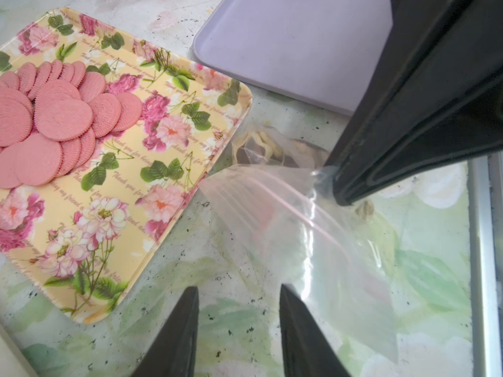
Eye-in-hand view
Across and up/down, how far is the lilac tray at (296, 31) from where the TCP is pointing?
2.5 inches to the right and 3.4 inches up
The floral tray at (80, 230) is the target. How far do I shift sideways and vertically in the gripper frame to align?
5.0 inches to the left and 1.8 inches down
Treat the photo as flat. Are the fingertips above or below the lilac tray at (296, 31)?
Below
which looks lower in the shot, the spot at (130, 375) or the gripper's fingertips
The spot at (130, 375)
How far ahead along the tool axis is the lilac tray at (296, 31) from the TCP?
About 10.0 inches
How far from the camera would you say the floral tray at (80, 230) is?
About 7.7 inches
